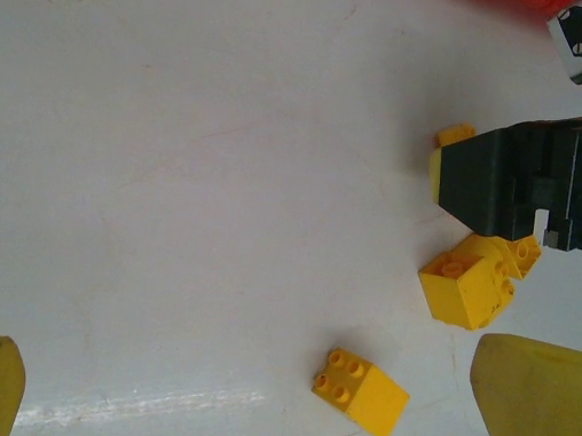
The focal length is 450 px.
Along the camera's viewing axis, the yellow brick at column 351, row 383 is 25.1 centimetres out.
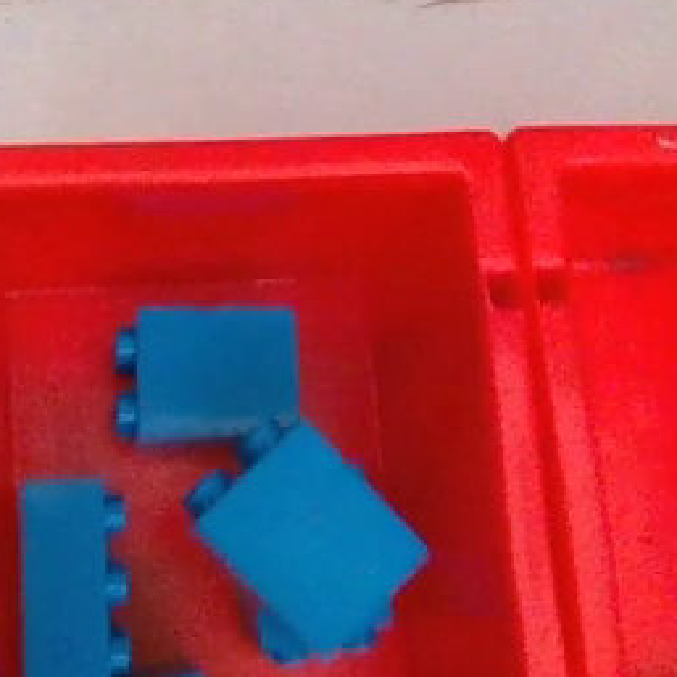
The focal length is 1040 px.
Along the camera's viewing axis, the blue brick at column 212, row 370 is 24.3 centimetres out.
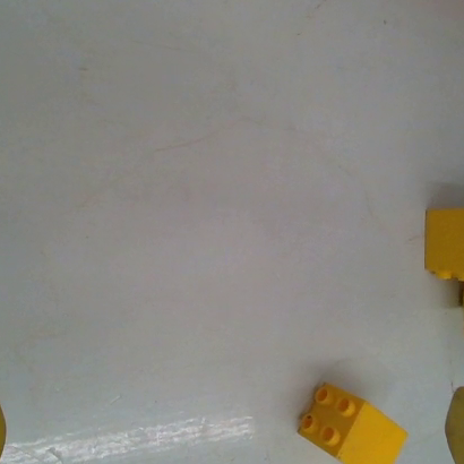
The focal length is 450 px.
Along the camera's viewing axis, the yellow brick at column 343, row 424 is 21.9 centimetres out.
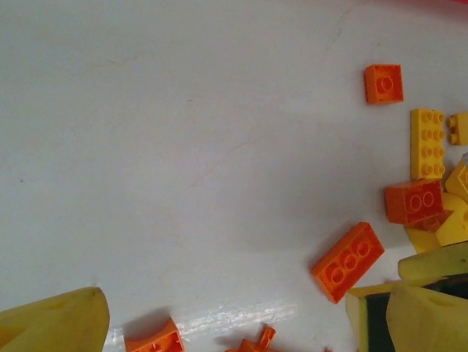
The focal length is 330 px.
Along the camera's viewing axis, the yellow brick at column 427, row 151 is 29.5 centimetres out.
